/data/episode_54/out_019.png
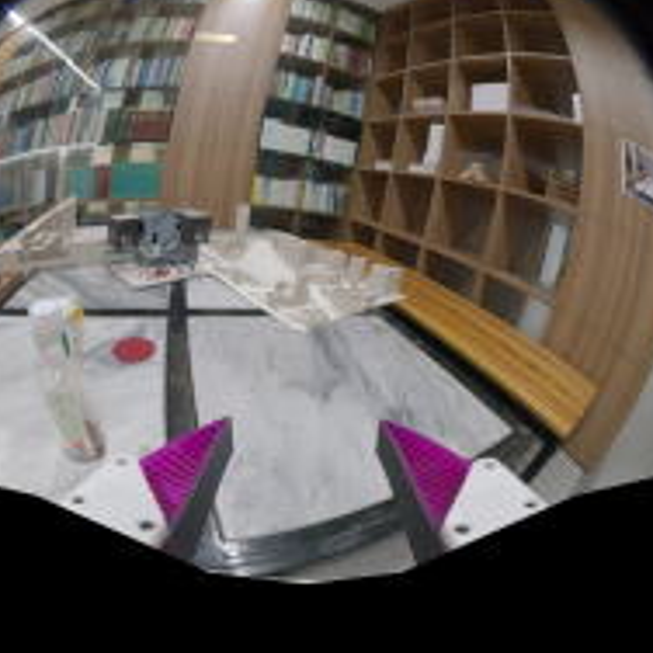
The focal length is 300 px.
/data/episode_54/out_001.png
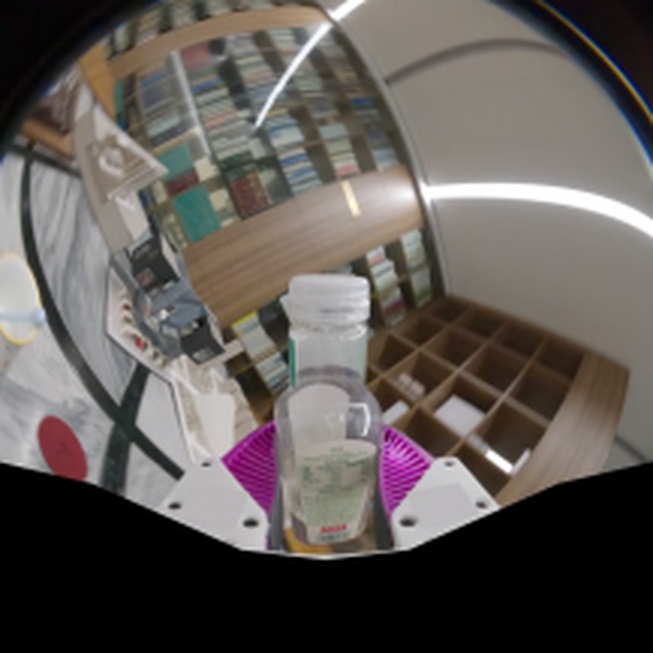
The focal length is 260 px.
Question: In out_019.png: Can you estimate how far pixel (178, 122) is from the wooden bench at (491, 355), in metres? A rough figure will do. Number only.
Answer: 2.5

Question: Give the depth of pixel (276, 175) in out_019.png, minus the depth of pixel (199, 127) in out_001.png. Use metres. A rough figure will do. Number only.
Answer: 1.1

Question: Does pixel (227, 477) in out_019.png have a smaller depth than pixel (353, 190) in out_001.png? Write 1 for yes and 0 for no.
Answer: 1

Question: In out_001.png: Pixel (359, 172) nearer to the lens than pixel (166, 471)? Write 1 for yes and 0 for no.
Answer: 0

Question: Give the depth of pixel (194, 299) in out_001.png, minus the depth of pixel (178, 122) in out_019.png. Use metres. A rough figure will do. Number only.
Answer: -1.2

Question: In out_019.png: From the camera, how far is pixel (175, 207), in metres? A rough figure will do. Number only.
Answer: 2.1

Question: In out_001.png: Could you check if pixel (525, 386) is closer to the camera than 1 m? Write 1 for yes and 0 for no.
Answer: 0

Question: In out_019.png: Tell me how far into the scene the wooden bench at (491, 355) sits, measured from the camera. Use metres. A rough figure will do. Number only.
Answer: 1.0

